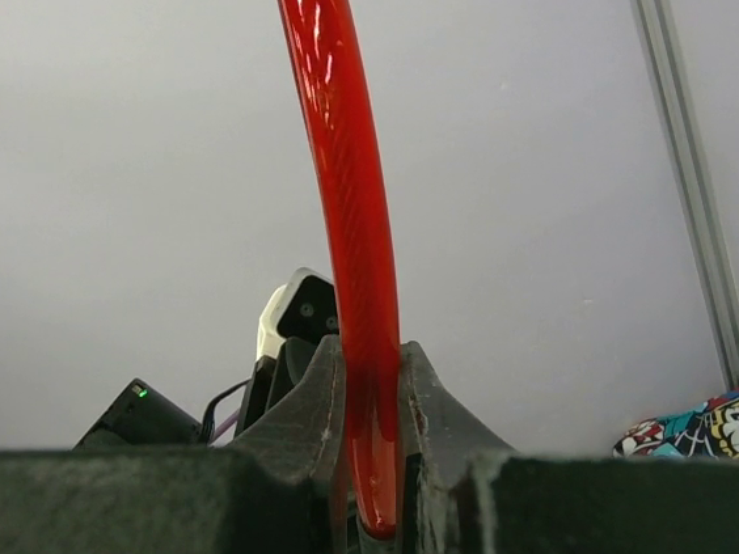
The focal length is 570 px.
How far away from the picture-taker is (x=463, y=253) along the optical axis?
713 mm

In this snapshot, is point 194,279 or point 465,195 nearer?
point 194,279

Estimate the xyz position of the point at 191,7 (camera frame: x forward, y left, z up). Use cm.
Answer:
(60.0, 18.7, 28.4)

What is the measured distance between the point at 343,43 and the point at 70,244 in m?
0.606

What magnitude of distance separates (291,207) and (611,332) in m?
0.469

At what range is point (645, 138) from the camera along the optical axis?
0.742 meters

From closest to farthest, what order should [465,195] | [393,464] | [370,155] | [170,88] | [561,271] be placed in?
1. [370,155]
2. [393,464]
3. [170,88]
4. [465,195]
5. [561,271]

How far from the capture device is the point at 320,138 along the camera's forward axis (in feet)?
0.342

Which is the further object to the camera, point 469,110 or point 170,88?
point 469,110

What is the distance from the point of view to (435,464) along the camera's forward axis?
71 millimetres

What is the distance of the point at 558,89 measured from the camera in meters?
0.706

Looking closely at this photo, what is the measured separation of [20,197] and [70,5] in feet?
0.662

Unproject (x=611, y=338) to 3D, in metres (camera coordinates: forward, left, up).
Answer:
(0.780, -0.337, -0.086)

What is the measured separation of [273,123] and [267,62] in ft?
0.216

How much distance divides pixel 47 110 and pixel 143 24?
134mm

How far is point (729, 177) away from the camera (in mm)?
713

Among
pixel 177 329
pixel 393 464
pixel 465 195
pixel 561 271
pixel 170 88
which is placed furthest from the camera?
pixel 561 271

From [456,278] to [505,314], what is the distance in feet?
0.282

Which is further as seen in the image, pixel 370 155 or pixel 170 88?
pixel 170 88

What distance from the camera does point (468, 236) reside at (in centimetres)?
71.1

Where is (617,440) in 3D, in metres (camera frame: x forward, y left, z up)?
(0.810, -0.361, -0.238)

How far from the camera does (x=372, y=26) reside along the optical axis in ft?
2.120

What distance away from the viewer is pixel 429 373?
0.116 m
